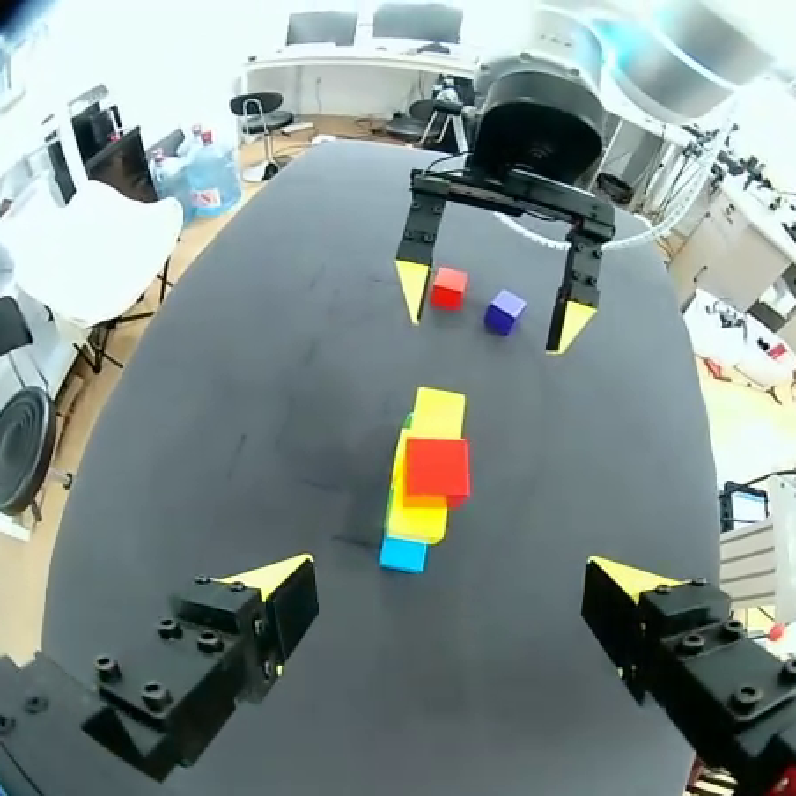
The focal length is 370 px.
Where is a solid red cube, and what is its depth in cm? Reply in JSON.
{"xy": [437, 464], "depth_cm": 18.5}
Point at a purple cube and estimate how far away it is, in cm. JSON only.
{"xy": [504, 312], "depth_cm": 35.8}
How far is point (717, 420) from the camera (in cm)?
145.3
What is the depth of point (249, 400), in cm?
30.0
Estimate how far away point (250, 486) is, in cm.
27.0
